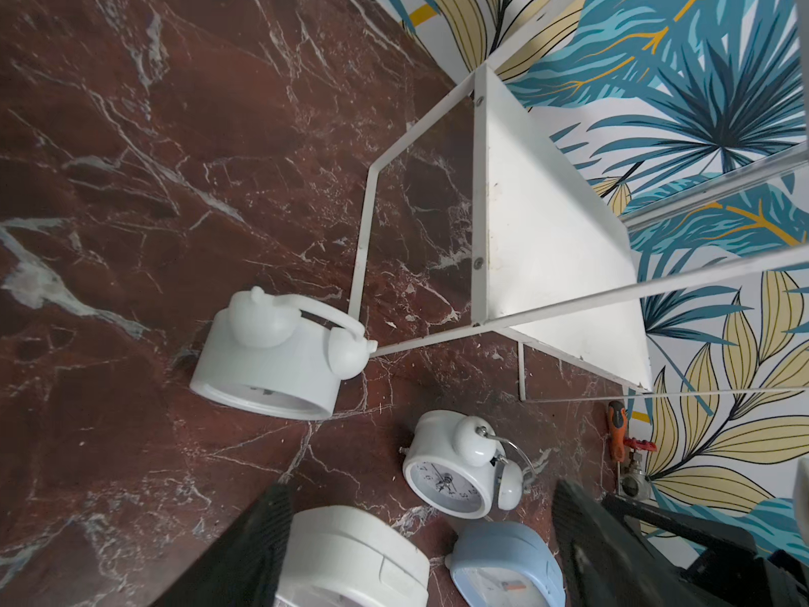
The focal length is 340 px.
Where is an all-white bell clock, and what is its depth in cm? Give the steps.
Pixel: (460, 473)
Endpoints: (414, 436), (519, 499)
Size in pixels = √((519 - 414)² + (499 - 436)²) = 122 px
Physical size ≈ 9.7 cm
Distance = focal length · physical size / size in pixels = 340 · 9.7 / 122 = 27.0 cm
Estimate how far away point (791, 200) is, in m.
0.67
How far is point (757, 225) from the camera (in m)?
0.69
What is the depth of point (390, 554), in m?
0.20
